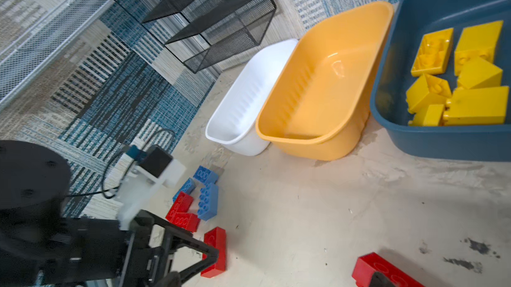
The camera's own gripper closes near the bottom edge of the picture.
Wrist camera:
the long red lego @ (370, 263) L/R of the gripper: right
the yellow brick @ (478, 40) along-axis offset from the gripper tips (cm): 19.0
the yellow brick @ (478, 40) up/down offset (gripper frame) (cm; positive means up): +9.8
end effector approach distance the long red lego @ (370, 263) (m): 0.067
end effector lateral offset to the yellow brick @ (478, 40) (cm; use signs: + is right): +21.9
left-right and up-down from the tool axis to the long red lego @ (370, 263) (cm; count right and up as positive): (+8.7, -7.1)
